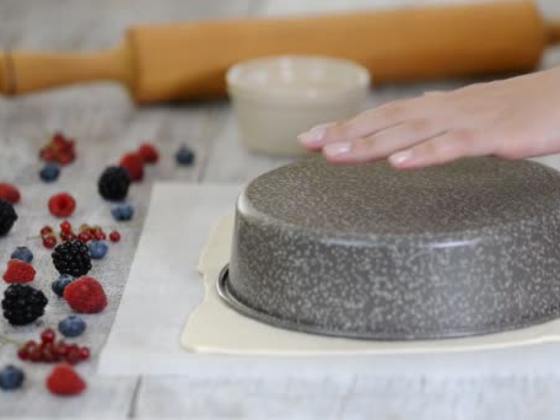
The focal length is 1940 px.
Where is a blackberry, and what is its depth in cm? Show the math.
Location: (22, 303)
Opposite edges: (1, 306), (47, 302)
Size in pixels = √((47 - 1)² + (306 - 302)²) = 46 px
True size ≈ 2.7 cm
Depth = focal length × true size / size in pixels = 1940 × 2.7 / 46 = 113.9 cm
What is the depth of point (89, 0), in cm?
198.8
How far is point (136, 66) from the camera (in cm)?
157.4
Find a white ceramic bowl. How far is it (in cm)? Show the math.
Location: (292, 98)
Opposite edges: (235, 113), (369, 77)
Size in pixels = √((369 - 235)² + (113 - 77)²) = 139 px
True size ≈ 10.5 cm
Depth = focal length × true size / size in pixels = 1940 × 10.5 / 139 = 146.5 cm
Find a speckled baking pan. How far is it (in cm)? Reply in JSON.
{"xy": [410, 251], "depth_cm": 107.8}
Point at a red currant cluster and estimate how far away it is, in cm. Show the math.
Location: (79, 236)
Opposite edges: (41, 235), (119, 233)
Size in pixels = √((119 - 41)² + (235 - 233)²) = 78 px
True size ≈ 5.2 cm
Depth = focal length × true size / size in pixels = 1940 × 5.2 / 78 = 129.3 cm
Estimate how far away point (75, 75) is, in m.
1.571
